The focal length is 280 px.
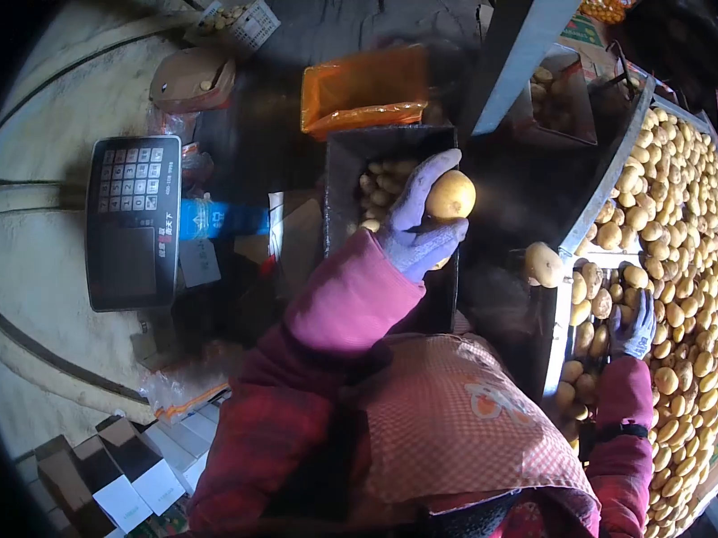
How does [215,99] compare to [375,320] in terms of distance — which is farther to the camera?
[215,99]

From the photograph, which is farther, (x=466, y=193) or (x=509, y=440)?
(x=466, y=193)

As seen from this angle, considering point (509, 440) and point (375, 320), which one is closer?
point (509, 440)

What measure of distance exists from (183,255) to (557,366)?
1627 millimetres

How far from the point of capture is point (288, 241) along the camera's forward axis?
0.769 m

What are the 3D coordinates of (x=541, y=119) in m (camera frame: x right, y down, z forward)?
(0.501, -0.435, 0.571)

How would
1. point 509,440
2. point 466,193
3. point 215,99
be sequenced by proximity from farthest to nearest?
point 215,99 > point 466,193 > point 509,440

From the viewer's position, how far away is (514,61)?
22.1 centimetres

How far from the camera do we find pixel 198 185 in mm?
1568

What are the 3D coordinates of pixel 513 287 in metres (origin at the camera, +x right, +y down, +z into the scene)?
(0.294, 0.034, 0.467)

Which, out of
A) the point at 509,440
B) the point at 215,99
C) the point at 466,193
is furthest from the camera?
the point at 215,99

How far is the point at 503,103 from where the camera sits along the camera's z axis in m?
0.343

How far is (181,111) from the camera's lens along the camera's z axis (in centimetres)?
141.8

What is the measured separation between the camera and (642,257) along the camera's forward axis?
0.304 m

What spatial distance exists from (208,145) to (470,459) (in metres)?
2.066

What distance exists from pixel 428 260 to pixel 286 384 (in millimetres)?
185

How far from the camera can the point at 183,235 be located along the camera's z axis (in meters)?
0.407

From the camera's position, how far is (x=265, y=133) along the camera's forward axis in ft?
4.477

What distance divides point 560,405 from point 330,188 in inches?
22.63

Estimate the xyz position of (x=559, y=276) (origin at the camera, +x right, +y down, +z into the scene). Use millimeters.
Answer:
(262, 9, 295)

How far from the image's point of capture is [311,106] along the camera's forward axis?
0.610 metres

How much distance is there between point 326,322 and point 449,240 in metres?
0.127

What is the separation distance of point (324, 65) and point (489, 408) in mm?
770
